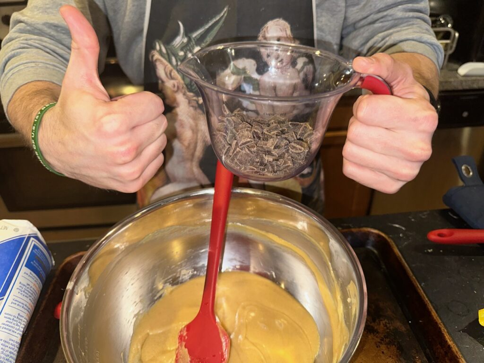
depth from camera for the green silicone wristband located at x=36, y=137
approx. 52.2 cm
